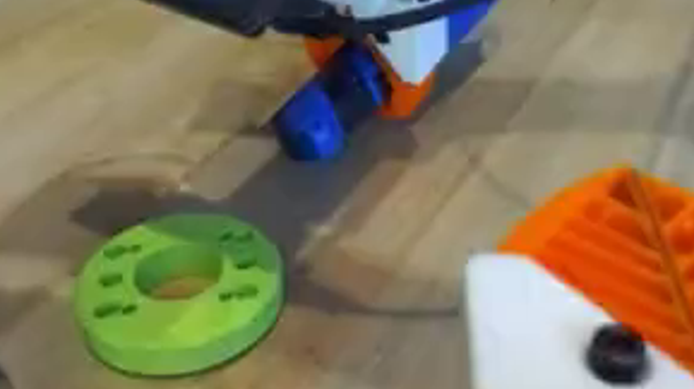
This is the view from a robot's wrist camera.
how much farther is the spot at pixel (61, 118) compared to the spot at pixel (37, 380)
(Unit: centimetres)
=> 16.2 cm
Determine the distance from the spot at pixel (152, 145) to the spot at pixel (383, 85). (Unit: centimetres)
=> 13.8 cm
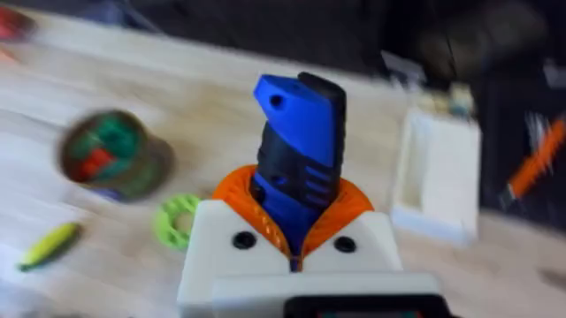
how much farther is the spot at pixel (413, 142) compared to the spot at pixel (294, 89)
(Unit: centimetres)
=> 41.0 cm
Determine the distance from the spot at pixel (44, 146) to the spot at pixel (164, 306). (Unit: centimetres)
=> 39.4 cm
